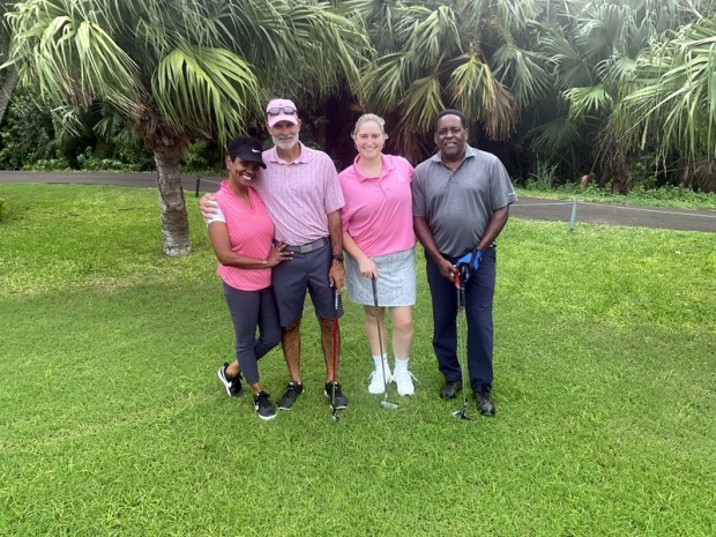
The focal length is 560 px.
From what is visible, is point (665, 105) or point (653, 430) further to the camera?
point (665, 105)

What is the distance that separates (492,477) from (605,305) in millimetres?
3071

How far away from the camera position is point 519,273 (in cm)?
636

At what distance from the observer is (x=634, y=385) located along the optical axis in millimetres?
3766

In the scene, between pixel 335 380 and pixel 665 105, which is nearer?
pixel 335 380

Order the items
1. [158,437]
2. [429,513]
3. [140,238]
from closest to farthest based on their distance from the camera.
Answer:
[429,513], [158,437], [140,238]

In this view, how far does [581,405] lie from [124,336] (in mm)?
3620

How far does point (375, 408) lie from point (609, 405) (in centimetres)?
146

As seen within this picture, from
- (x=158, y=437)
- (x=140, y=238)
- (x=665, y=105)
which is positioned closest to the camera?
(x=158, y=437)

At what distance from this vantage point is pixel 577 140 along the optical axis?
483 inches

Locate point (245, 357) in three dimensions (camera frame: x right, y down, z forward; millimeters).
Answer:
(-676, 533, 3346)

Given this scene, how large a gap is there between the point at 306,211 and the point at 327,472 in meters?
1.40

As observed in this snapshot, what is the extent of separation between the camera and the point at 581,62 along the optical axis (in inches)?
421

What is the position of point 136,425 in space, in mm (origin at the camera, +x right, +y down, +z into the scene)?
(-1321, 938, 3332)

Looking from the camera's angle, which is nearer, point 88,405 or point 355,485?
point 355,485

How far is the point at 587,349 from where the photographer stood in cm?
436

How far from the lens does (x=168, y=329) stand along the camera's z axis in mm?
4906

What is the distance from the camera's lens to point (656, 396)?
11.8 feet

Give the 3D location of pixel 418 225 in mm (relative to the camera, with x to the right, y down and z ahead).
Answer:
(361, -255, 3322)

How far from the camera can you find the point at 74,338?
15.3ft

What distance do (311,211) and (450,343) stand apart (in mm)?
1279

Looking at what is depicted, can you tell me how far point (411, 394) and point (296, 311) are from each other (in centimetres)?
98

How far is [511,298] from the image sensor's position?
18.3 ft
